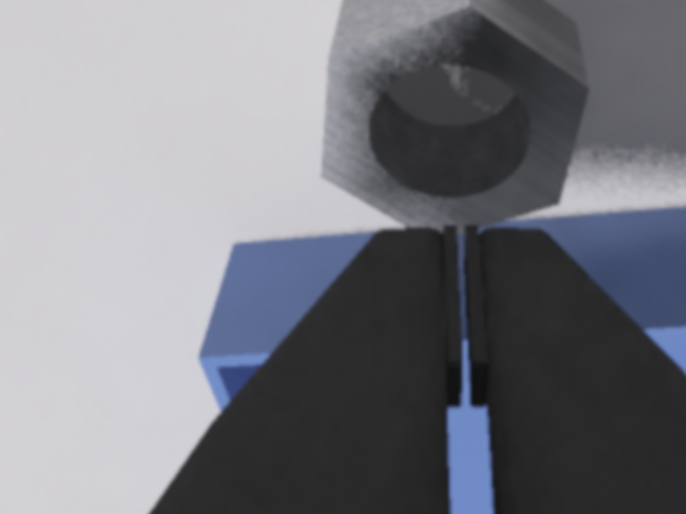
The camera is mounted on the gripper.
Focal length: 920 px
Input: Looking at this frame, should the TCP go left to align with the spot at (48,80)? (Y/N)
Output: Y
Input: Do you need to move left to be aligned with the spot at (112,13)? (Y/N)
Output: Y
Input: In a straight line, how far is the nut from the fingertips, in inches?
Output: 0.9 inches
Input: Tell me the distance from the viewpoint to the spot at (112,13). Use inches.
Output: 5.1 inches
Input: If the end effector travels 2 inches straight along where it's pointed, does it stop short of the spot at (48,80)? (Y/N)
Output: N
